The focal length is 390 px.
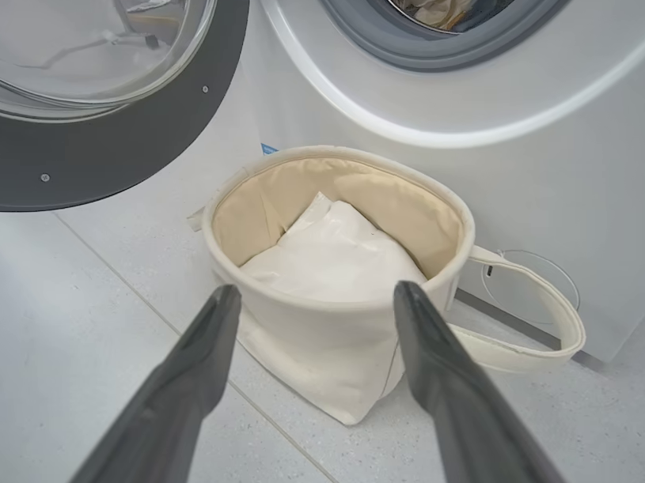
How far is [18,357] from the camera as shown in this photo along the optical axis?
590mm

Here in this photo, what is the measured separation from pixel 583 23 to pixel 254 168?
0.371 meters

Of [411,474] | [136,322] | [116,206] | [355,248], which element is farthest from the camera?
[116,206]

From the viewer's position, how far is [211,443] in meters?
0.454

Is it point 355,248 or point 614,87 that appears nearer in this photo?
point 614,87

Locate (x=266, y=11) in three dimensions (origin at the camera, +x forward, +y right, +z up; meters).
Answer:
(0.505, -0.075, 0.303)

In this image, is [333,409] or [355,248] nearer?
[333,409]

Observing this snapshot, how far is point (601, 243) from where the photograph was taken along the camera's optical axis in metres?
0.370

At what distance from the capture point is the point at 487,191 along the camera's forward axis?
1.402 feet

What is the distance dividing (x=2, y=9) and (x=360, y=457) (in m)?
0.583

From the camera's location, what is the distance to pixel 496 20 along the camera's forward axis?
340 millimetres

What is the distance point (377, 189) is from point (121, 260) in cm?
51.5

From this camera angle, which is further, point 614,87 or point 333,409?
point 333,409

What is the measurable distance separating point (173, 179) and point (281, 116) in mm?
447

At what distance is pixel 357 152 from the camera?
0.519 m

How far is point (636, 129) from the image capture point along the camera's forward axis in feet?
0.974

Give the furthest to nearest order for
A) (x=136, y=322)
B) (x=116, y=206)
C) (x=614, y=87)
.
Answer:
(x=116, y=206), (x=136, y=322), (x=614, y=87)

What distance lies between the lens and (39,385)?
0.549 m

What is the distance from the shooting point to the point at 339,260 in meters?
0.533

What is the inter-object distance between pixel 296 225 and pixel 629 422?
0.472 metres

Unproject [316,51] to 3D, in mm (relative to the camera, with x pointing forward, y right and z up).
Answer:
(510, -9, 251)

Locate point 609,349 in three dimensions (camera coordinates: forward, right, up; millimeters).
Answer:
(433, 320, -120)

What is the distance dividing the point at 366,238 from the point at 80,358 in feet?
1.522
